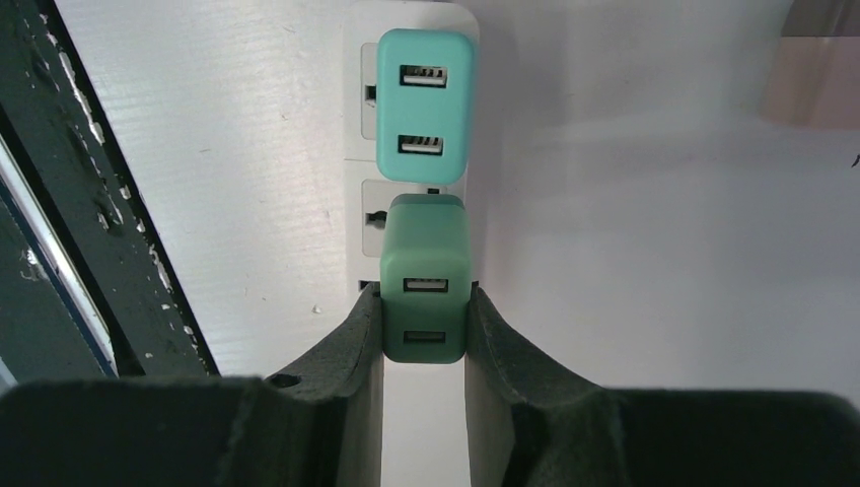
Prompt: If the robot picked up the teal USB charger and carried it to the white power strip, would that object end up farther from the camera or closer to it than where it started?
Response: Farther.

Prompt: Quick one: the dark green plug wider than 5.5 centimeters?
Response: No.

Prompt: The white power strip stays put while the dark green plug is moved to it. Is that move closer to the camera or farther from the camera?
Response: Farther.

